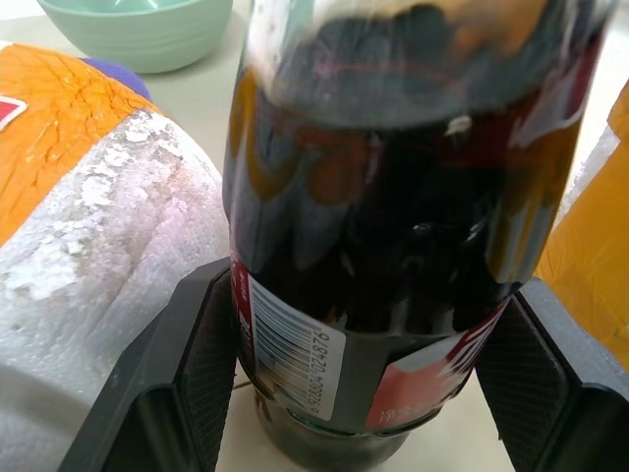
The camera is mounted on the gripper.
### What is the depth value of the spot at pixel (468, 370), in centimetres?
Roughly 7.1 centimetres.

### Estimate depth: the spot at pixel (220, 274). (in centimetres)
Roughly 8.2 centimetres.

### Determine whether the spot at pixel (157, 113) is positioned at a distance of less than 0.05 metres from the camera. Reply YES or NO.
NO.

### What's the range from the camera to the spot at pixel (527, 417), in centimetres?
Roughly 6.7 centimetres.

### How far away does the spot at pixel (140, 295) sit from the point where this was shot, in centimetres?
Roughly 7.6 centimetres.

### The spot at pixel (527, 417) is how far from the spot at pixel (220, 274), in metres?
Roughly 0.064 metres.

